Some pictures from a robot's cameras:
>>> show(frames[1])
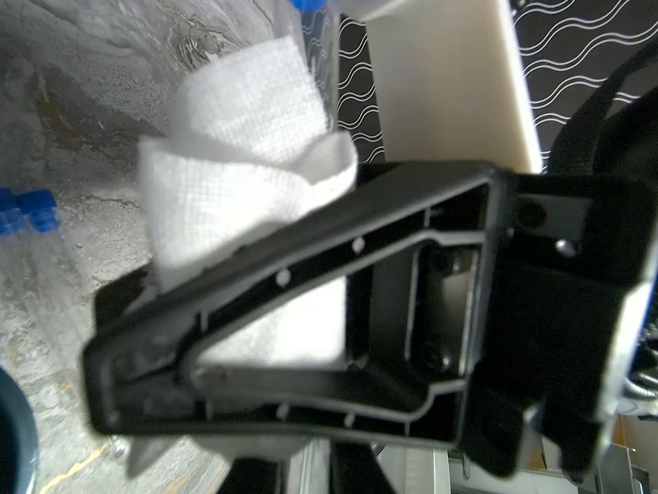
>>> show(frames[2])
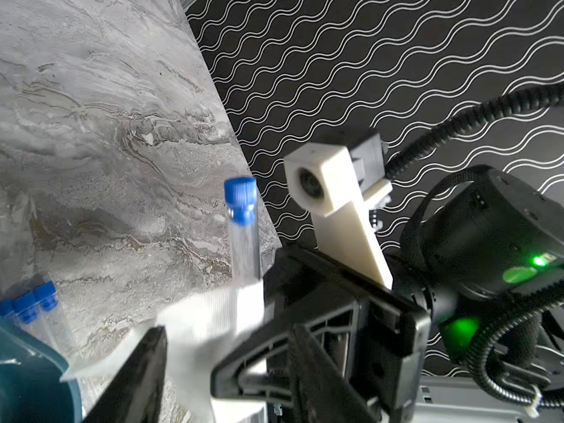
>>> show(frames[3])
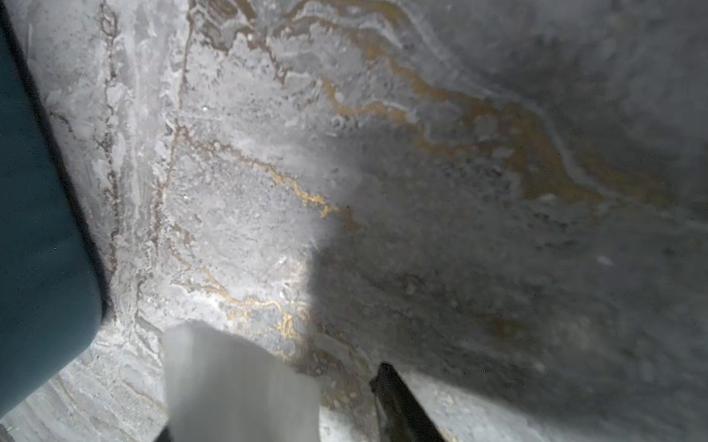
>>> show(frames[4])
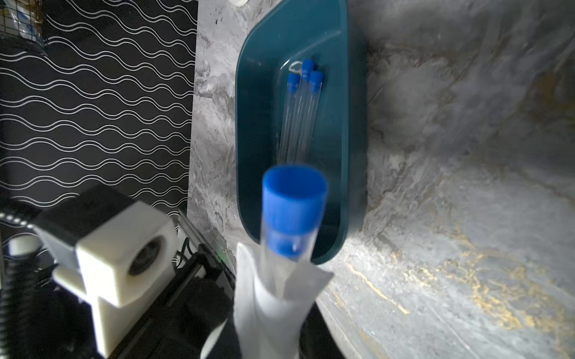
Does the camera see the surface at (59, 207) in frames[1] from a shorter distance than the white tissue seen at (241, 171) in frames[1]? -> No
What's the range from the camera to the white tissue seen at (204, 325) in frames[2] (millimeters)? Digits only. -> 140
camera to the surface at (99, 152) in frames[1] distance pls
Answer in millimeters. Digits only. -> 177
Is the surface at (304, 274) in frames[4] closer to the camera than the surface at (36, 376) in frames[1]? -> Yes
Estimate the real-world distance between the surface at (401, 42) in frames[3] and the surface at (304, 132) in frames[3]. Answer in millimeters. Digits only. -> 34
